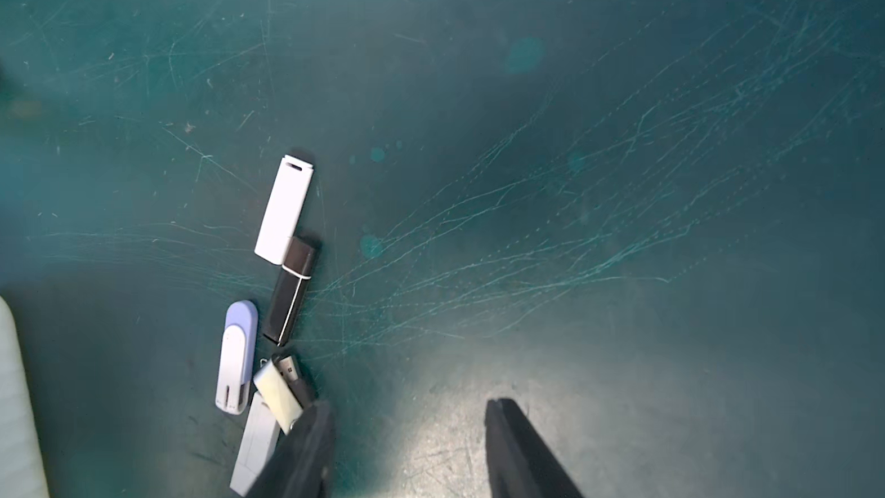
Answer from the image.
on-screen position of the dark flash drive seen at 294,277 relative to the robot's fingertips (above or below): Above.
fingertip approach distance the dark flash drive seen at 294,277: 11 cm.
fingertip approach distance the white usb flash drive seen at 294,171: 14 cm.
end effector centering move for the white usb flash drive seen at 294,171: Left by 6 cm; up by 1 cm.
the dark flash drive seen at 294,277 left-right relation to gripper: Left.
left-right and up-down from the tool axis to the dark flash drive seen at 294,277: Left by 6 cm; down by 4 cm.
